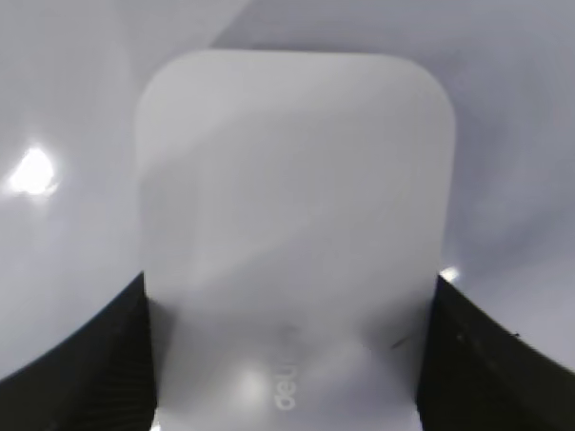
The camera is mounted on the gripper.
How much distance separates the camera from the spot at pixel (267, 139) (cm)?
9.7 centimeters

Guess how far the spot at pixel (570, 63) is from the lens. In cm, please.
11.5 centimeters

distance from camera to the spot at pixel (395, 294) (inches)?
4.1 inches

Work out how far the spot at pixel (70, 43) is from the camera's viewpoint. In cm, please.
11.8 centimeters

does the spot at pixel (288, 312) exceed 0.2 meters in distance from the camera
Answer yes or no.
no

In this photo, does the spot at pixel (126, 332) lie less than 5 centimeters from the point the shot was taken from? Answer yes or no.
no

